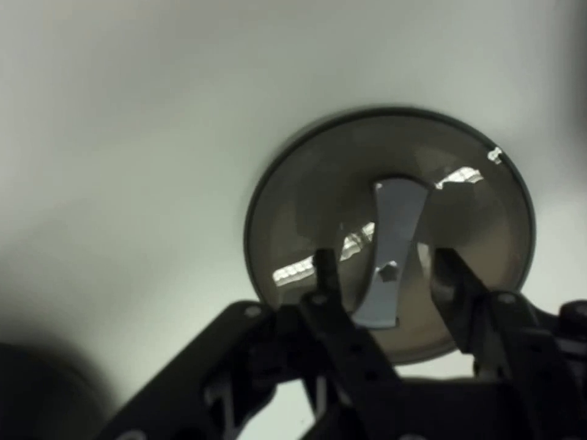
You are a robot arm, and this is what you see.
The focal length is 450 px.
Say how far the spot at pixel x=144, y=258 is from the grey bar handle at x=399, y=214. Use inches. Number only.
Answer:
4
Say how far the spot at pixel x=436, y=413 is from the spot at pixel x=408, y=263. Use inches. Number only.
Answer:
4
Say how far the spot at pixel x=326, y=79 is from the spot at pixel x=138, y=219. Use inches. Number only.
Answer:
4
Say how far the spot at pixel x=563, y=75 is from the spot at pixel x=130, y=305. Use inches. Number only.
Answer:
8
